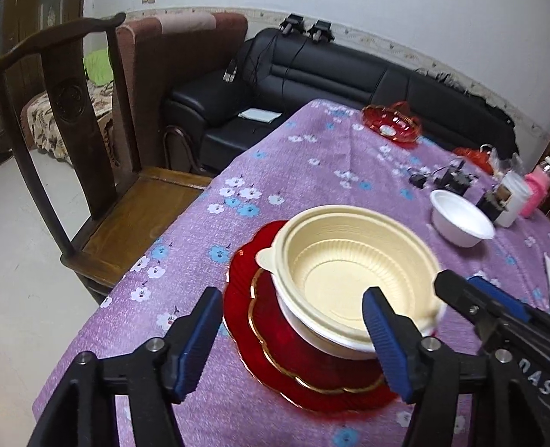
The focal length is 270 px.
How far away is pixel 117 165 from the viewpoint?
1.30 m

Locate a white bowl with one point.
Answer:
(333, 340)

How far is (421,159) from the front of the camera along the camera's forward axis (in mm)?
553

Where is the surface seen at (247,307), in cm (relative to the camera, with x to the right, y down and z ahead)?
(-2.4, 7.2, 21.9)

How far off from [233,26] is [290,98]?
0.65 m

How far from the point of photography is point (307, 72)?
4.381 feet

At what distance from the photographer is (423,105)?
48.08 inches

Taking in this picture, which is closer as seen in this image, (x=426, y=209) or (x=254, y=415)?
(x=254, y=415)

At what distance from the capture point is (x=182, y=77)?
1.19m

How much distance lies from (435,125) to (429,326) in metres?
1.50

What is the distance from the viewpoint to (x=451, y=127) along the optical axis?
1.22m

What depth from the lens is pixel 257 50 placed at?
134.9 cm

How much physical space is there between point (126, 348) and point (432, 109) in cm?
164.0

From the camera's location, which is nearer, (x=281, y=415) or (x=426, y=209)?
(x=281, y=415)

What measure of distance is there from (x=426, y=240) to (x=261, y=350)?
0.995ft

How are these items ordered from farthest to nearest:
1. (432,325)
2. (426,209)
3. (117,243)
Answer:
(117,243) > (426,209) > (432,325)

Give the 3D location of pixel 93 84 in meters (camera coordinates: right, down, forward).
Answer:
(-1.515, -1.125, 1.560)

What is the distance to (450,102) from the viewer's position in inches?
45.88
